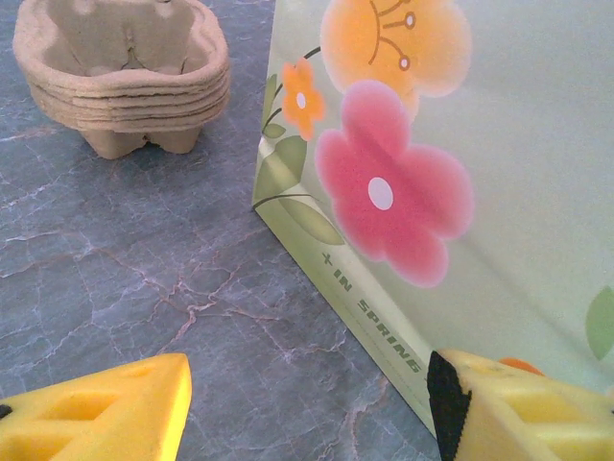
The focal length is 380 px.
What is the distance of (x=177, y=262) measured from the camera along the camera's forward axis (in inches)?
8.16

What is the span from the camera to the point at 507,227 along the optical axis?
0.368 feet

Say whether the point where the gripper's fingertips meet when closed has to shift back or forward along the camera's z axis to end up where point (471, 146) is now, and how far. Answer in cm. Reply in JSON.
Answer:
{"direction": "forward", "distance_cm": 1.8}

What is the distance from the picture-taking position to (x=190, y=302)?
19.5 cm

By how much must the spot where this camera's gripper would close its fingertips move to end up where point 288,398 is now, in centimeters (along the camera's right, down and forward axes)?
(-0.8, 4.4, 8.3)

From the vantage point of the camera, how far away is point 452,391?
0.078 metres

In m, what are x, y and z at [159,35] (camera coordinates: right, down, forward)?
(-0.093, -0.128, 0.244)

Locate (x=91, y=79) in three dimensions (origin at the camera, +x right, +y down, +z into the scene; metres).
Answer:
(-0.100, -0.072, 0.177)

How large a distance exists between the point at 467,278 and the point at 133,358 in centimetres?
14.8

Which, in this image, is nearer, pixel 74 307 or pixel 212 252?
pixel 74 307

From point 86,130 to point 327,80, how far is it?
132 millimetres

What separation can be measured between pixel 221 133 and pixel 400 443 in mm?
224

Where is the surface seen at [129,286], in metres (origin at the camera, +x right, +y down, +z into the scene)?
(-0.089, 0.028, 0.193)

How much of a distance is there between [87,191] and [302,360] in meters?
0.159

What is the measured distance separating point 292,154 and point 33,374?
0.151 meters

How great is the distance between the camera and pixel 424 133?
12.2 centimetres

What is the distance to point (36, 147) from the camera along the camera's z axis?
0.768 feet

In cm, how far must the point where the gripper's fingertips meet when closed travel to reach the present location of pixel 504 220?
7.3

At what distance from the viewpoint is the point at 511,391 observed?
0.227 ft

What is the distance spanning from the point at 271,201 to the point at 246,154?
65 mm

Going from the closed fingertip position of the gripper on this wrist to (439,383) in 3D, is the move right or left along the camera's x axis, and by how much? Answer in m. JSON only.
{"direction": "right", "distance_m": 0.030}

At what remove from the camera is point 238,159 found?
262 mm

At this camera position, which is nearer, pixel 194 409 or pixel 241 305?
pixel 194 409

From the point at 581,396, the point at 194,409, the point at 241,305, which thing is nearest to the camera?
the point at 581,396

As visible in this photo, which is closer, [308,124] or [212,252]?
[308,124]

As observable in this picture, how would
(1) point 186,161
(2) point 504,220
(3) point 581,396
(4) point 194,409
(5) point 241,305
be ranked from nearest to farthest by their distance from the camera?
(3) point 581,396
(2) point 504,220
(4) point 194,409
(5) point 241,305
(1) point 186,161

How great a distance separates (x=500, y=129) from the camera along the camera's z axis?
0.103m
